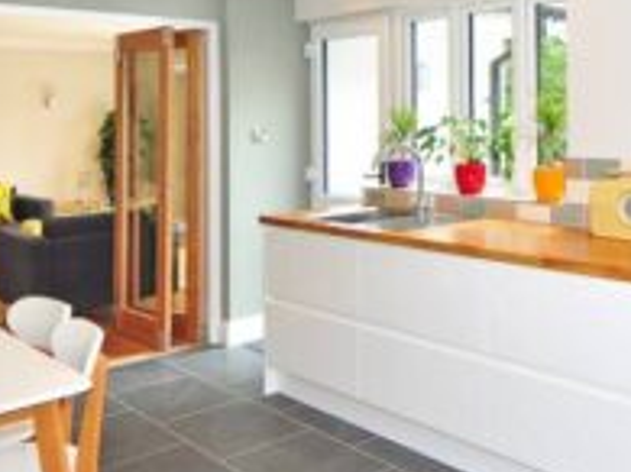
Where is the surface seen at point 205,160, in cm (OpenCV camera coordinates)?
(-58, -47, 555)

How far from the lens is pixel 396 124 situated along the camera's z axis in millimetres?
4666

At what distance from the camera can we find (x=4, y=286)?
7.08 metres

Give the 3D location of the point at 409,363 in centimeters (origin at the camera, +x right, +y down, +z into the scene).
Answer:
(38, 49, 340)

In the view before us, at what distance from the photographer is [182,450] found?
3.88m

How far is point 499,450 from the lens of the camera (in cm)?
296

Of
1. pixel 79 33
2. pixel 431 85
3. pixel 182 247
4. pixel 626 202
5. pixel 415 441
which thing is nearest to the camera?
pixel 626 202

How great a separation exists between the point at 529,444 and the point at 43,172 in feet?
27.3

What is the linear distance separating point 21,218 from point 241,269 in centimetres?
392

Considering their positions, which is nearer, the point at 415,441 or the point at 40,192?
the point at 415,441

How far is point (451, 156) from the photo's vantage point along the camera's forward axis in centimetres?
458

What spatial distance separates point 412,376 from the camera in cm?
338

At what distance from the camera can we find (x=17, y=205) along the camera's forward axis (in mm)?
9005

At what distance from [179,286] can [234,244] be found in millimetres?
514

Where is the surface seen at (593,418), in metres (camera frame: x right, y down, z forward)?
(0.85, 0.57, 2.57)

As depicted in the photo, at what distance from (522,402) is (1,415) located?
4.73 feet

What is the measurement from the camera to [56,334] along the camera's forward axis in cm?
289

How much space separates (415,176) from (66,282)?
2.87 metres

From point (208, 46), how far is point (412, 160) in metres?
1.65

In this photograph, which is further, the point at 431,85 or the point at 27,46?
the point at 27,46

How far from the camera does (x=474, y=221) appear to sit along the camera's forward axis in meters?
4.00

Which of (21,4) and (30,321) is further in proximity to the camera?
(21,4)

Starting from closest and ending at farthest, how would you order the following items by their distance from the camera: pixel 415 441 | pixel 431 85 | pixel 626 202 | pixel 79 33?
pixel 626 202 < pixel 415 441 < pixel 431 85 < pixel 79 33
